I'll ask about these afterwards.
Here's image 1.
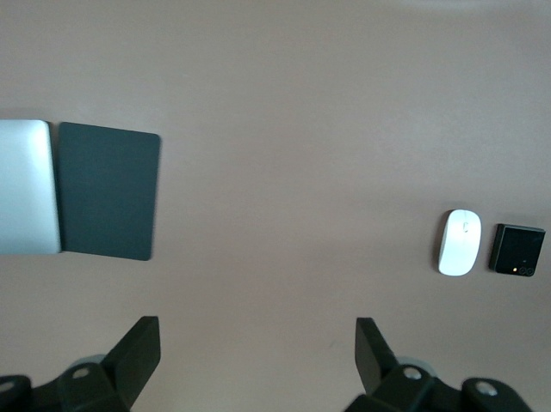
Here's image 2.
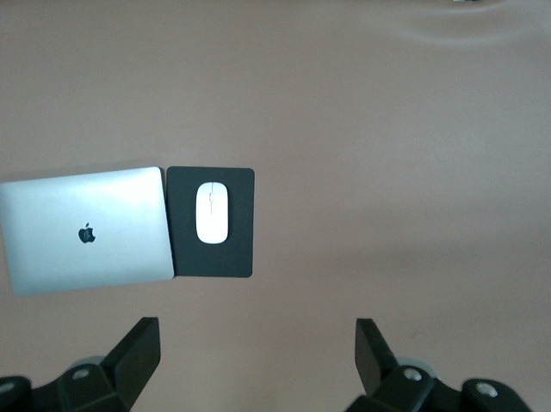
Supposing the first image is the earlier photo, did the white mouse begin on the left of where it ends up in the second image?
no
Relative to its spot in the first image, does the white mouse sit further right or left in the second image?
left
